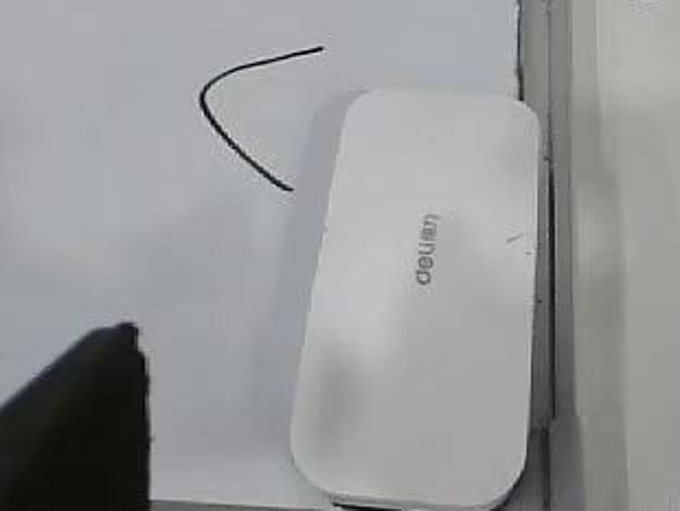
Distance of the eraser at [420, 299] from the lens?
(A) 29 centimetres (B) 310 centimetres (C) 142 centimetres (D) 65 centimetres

(A)

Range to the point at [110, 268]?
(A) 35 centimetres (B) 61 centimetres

(A)

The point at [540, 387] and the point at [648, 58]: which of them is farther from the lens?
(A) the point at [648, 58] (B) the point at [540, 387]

(A)

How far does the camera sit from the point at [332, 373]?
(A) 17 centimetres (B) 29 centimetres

(B)

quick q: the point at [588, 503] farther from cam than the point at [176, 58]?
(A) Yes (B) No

(B)

